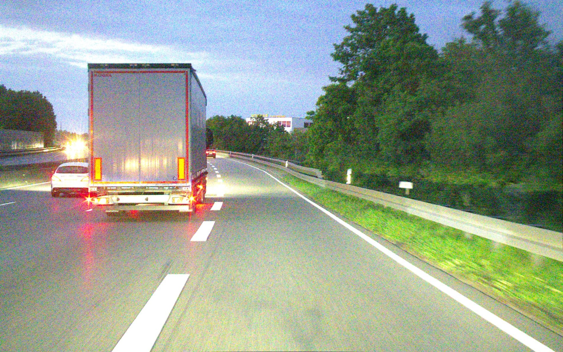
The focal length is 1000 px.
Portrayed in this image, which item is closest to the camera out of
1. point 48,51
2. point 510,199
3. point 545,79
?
point 48,51

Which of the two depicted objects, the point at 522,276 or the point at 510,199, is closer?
the point at 522,276

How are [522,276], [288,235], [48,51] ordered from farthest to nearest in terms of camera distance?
[48,51] > [288,235] > [522,276]

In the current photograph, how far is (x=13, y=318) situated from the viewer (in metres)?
9.74

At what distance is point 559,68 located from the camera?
28738 millimetres

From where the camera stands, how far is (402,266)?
48.2 feet

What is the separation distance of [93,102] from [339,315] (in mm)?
14614

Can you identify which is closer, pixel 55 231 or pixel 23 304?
pixel 23 304

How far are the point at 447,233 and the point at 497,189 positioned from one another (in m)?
9.77

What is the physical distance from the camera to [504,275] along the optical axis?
1283cm

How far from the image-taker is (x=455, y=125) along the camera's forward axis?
33.8 m

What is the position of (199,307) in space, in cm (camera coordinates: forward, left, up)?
(1040, 83, -139)

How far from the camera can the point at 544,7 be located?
29483mm

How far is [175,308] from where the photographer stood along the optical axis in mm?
10332

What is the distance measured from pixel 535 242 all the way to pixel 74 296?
5420 millimetres

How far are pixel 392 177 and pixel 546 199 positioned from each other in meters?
30.3

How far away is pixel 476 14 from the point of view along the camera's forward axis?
2857 cm

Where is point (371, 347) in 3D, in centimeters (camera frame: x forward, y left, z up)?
(824, -75, -143)

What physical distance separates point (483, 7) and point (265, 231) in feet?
35.4

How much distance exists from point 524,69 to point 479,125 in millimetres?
2982

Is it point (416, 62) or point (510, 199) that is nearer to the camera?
point (510, 199)

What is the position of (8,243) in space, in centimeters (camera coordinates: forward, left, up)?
(1850, 499, -130)

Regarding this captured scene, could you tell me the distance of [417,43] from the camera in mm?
52839
